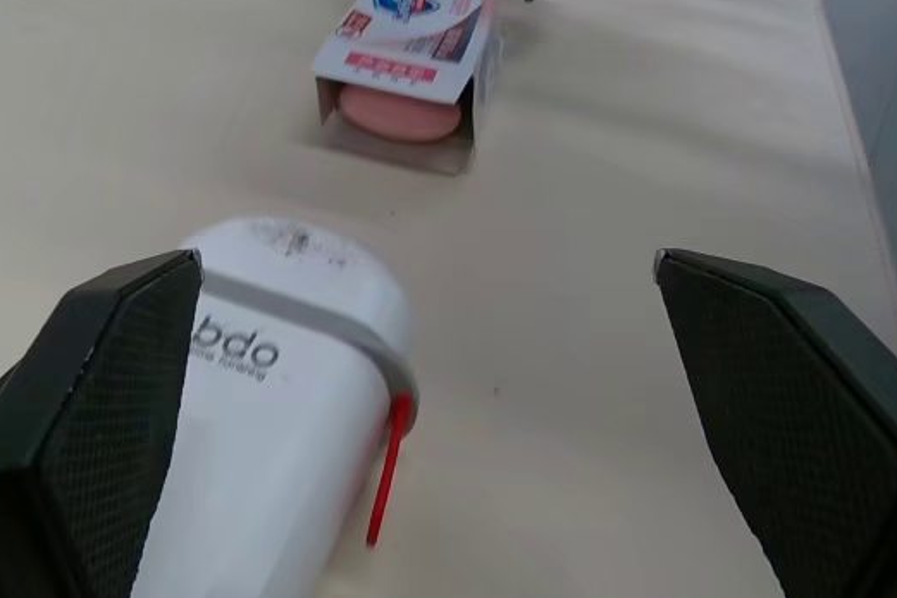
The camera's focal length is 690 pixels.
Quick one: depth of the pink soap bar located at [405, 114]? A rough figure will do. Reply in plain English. Estimated at 25 centimeters.
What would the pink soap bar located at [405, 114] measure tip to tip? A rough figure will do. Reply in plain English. About 4 centimeters.
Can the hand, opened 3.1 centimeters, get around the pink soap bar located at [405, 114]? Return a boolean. True
